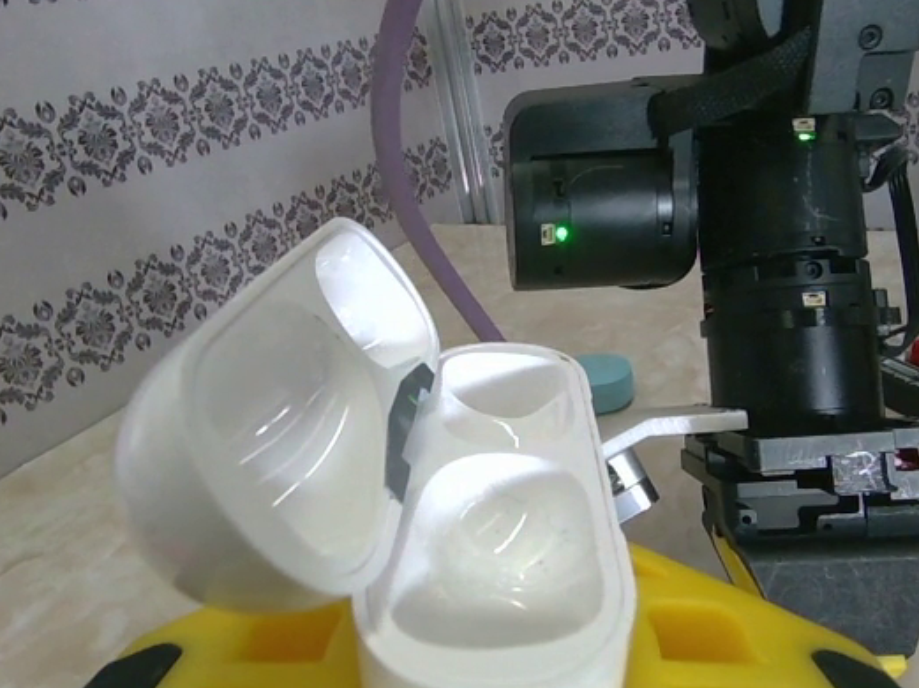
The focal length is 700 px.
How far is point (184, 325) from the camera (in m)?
0.608
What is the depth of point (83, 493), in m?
0.454
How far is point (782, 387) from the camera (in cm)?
22.4
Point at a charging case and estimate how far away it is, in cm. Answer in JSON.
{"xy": [313, 457], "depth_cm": 6.2}
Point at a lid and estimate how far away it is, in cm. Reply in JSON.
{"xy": [261, 470], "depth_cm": 5.5}
